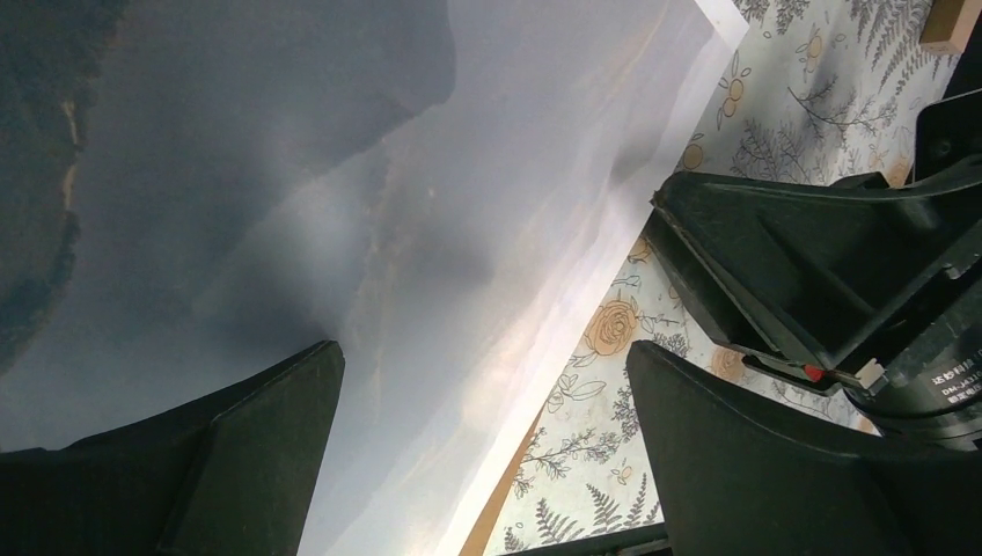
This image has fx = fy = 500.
Relative to the gripper, is the flowery cloth at (829,81) on the left? (Y/N)
N
Find: distance between gripper tips and the wooden block at (936,37).
33.2 centimeters
How far is the flowery cloth at (829,81) from me, looking through this camera?
25.4 centimeters
